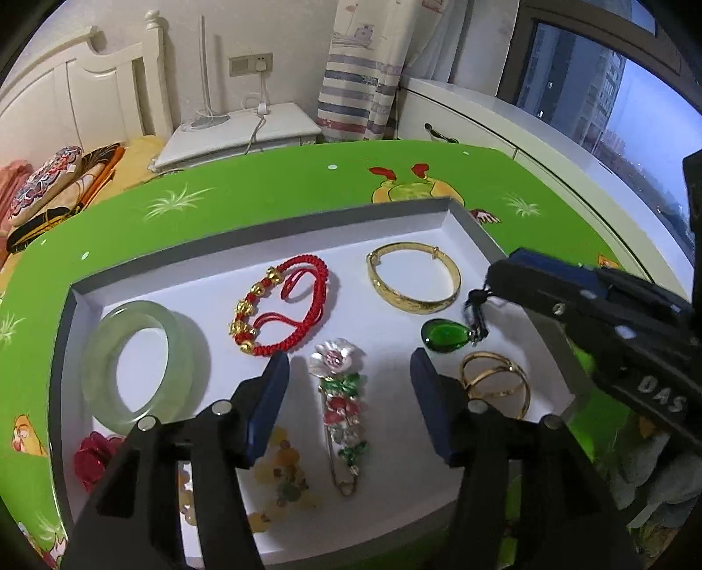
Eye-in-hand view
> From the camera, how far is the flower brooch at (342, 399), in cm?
11.4cm.
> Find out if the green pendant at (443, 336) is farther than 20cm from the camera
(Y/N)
N.
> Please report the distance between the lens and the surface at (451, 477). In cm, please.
10.0cm.
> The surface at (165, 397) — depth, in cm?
9.6cm.
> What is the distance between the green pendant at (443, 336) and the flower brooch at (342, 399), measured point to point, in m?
0.066m.
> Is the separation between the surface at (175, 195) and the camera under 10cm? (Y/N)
N.
